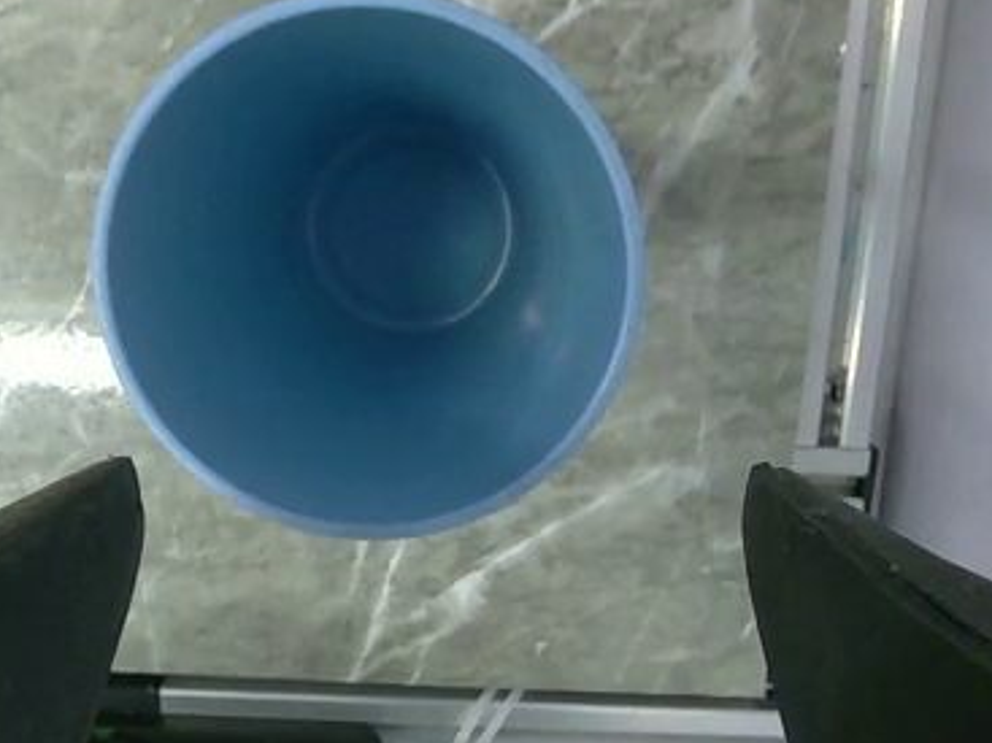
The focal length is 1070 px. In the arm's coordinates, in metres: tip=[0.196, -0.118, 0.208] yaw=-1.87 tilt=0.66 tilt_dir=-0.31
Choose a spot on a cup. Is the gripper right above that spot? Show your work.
Cup: pixel (368, 258)
Where the gripper would land: (456, 312)
Gap right in the image ≈ -0.025 m
Gap up in the image ≈ 0.013 m
Image right, in the arm's axes = (cos(yaw), sin(yaw)) = (cos(-1.87), sin(-1.87)) = (-0.295, -0.956)
Image up, in the arm's axes = (-sin(yaw), cos(yaw)) = (0.956, -0.295)
Move = gap right × image right + gap up × image up = -0.025 × (-0.295, -0.956) + 0.013 × (0.956, -0.295) = (0.020, 0.020) m
Goal = tip + move = (0.196, -0.118) + (0.020, 0.020) = (0.216, -0.098) m
Length of the move = √(0.020² + 0.020²) = 0.028 m
Lined up (within 0.02 m)? 0.028 ≥ 0.02, so no
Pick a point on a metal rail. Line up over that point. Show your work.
Metal rail: pixel (536, 717)
Where the gripper would land: (456, 312)
Gap right in the image ≈ 0.026 m
Gap up in the image ≈ -0.158 m
Image right, in the arm's axes = (cos(yaw), sin(yaw)) = (cos(-1.87), sin(-1.87)) = (-0.295, -0.956)
Image up, in the arm's axes = (-sin(yaw), cos(yaw)) = (0.956, -0.295)
Move = gap right × image right + gap up × image up = 0.026 × (-0.295, -0.956) + (-0.158) × (0.956, -0.295) = (-0.159, 0.022) m
Goal = tip + move = (0.196, -0.118) + (-0.159, 0.022) = (0.037, -0.096) m
Length of the move = √((-0.159)² + 0.022²) = 0.161 m
Already lined up (within 0.02 m)? 0.161 ≥ 0.02, so no
